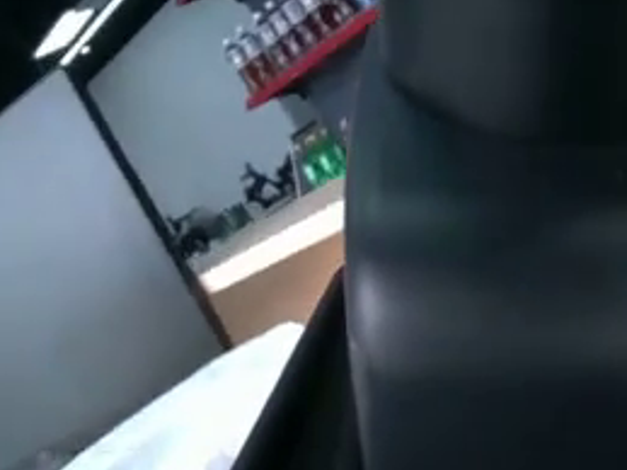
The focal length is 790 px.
What is the distance between the camera and the spot at pixel (613, 148)? (in centimetres) Leave out the unit. Answer: 5.8
camera to the bottle at (572, 282) distance pls
(in centimetres) Leave out the unit. Answer: 5.4
